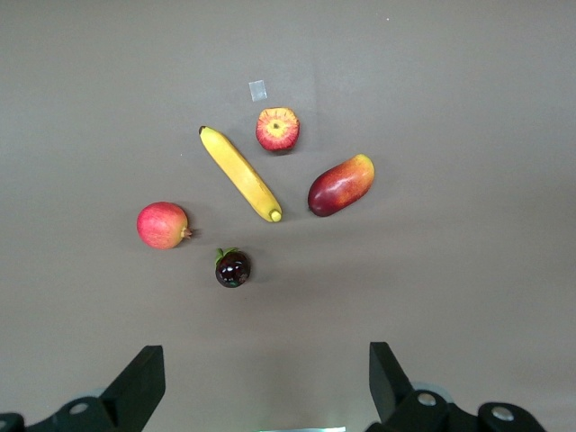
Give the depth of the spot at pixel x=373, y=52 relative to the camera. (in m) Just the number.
0.546
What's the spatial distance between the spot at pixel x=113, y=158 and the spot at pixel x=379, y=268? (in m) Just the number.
0.495
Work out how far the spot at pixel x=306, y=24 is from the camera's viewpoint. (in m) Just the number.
0.541
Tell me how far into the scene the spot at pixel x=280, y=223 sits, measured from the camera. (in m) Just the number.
0.605
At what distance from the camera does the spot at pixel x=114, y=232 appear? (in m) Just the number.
0.615
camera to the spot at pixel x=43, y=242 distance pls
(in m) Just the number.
0.621
